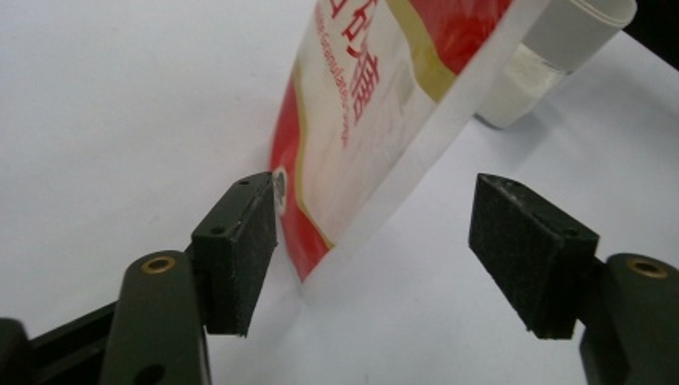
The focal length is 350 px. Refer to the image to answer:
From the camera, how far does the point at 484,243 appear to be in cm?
10.0

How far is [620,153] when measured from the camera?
33.2cm

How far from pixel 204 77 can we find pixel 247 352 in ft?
0.548

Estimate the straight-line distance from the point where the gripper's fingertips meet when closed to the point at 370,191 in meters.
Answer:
0.002

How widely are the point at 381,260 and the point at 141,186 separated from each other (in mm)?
133

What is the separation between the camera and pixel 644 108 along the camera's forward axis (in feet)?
1.280

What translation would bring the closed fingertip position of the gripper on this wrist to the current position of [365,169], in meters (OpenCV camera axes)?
(-0.001, -0.010, 0.001)

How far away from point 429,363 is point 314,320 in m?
0.064

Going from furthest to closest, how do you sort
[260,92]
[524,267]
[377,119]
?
[260,92], [377,119], [524,267]

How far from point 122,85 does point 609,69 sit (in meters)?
0.498

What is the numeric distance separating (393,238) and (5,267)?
182 millimetres

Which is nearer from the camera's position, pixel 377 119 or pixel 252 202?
pixel 252 202

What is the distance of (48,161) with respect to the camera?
16.8 centimetres

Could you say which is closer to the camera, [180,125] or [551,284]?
[551,284]

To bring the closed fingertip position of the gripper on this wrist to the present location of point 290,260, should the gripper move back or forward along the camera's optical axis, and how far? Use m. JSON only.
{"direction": "forward", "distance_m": 0.069}

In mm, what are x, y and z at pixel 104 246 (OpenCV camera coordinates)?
(-107, 24, 157)

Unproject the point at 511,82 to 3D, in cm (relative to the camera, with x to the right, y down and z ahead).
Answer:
(12.7, -8.1, 25.5)

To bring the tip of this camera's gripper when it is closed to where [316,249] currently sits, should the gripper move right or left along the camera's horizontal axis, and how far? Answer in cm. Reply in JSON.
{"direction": "left", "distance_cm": 1.9}

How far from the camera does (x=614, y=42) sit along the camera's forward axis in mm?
448

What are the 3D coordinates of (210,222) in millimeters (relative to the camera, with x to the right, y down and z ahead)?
(-28, 6, 76)

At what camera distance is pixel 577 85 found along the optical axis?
14.50 inches

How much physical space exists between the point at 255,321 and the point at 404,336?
0.252 ft

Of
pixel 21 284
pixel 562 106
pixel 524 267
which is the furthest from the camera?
pixel 562 106

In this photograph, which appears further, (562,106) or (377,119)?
(562,106)

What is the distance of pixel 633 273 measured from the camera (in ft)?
0.216

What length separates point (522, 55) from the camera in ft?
0.774

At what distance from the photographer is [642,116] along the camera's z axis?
382 millimetres
